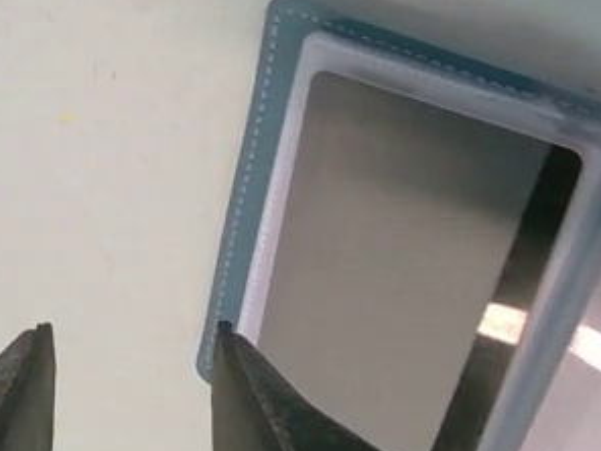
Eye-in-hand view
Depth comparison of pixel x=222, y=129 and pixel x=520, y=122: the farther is pixel x=222, y=129.
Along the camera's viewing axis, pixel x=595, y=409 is 6.7 inches out.
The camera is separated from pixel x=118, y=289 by 9.8 inches.
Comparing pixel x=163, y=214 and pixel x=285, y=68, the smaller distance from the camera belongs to pixel x=285, y=68.
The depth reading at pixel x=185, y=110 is 8.5 inches.
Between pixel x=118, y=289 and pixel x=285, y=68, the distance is 3.8 inches.
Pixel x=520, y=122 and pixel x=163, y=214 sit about 4.0 inches from each other.
